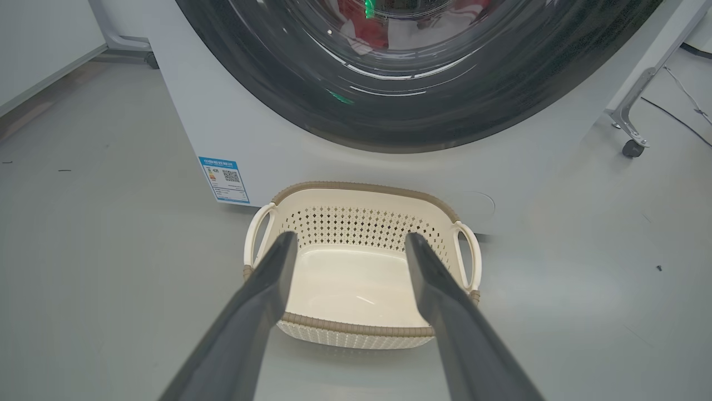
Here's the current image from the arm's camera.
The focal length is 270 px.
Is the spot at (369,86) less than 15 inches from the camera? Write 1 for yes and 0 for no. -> 1
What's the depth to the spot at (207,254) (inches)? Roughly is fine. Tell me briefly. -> 19 inches.
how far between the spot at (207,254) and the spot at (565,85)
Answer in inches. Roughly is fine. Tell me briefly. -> I'd say 22 inches.
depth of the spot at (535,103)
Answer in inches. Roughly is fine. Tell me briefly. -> It's 11 inches away.
